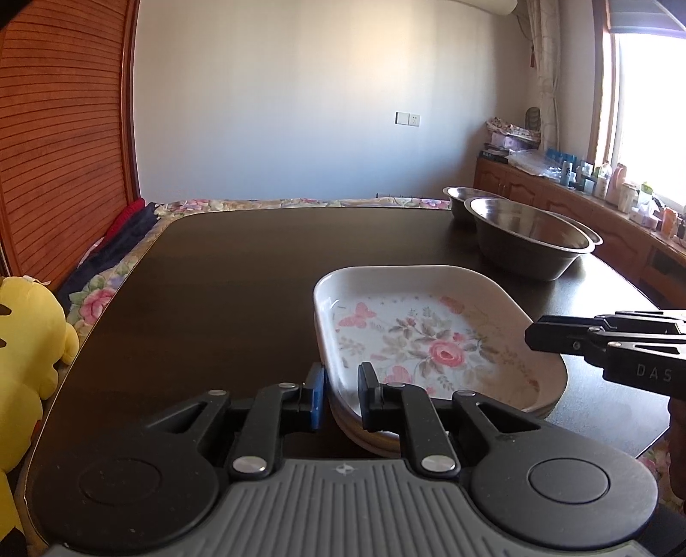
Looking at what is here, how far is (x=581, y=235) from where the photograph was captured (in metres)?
0.323

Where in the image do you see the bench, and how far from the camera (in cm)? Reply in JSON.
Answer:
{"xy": [239, 273], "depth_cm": 30.3}

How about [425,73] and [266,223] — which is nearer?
[266,223]

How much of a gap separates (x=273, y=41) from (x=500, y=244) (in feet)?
6.743

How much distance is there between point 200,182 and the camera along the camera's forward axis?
6.302ft

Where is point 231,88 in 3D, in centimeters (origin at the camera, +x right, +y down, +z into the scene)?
(-73.7, -133.8, 161.9)

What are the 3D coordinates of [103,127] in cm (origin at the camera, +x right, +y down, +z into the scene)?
(-82.6, -58.1, 73.0)

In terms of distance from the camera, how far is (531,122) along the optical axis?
187.1 centimetres

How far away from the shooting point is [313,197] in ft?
6.971

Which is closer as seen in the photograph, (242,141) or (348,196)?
(242,141)

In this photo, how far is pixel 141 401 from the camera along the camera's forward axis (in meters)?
0.164

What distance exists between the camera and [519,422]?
0.249 feet

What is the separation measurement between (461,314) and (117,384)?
0.834 ft

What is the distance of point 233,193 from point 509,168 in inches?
72.86

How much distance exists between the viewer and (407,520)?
0.147 ft

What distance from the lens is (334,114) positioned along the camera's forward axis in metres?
1.839

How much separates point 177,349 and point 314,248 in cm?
19.9

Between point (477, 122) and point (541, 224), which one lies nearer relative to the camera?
point (541, 224)
